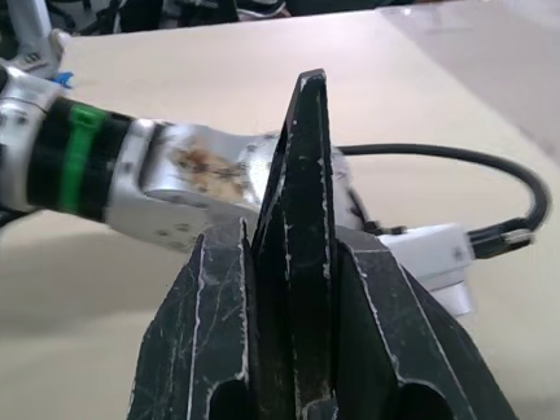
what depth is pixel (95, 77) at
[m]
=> 0.500 meters
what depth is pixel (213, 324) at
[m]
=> 0.065 meters
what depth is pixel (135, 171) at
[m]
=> 0.227 meters
